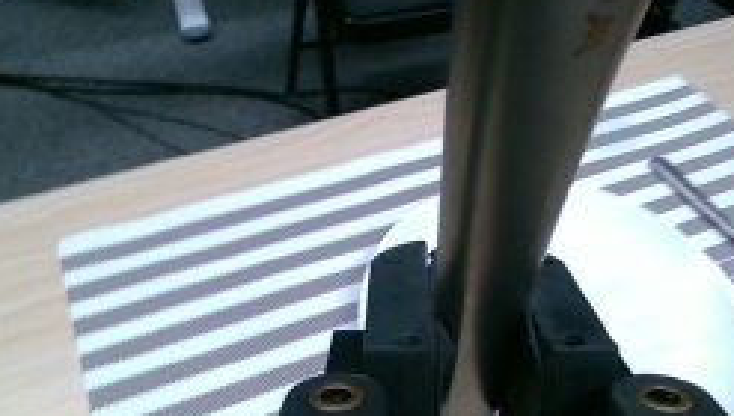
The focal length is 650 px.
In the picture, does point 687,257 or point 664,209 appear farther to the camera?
point 664,209

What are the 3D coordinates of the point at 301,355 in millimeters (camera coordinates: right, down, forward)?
(-32, 74, 321)

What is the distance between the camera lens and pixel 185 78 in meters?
1.539

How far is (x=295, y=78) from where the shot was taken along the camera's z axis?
1436mm

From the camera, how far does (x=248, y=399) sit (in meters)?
0.304

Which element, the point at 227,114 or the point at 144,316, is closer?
the point at 144,316

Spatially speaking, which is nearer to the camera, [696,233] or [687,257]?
[687,257]

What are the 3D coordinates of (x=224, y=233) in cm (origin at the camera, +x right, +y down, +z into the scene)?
(-8.2, 1.5, 37.9)

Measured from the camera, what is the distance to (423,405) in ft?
0.250

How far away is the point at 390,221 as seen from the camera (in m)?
0.385

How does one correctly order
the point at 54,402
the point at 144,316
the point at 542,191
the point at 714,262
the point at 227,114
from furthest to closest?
1. the point at 227,114
2. the point at 714,262
3. the point at 144,316
4. the point at 54,402
5. the point at 542,191

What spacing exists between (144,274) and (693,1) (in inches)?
68.16

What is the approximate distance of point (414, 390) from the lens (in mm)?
76

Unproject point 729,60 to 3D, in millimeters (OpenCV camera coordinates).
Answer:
(292, -118, 510)

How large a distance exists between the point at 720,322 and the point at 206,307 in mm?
269

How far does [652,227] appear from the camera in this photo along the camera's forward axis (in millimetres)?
360

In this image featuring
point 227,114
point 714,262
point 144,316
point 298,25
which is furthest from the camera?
point 227,114

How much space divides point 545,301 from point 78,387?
0.940ft

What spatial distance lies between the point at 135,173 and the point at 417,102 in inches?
7.72

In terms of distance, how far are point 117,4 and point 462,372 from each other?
188.6cm

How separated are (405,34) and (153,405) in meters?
0.816

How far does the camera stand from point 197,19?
1.638 metres

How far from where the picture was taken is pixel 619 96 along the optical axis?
47.2 cm
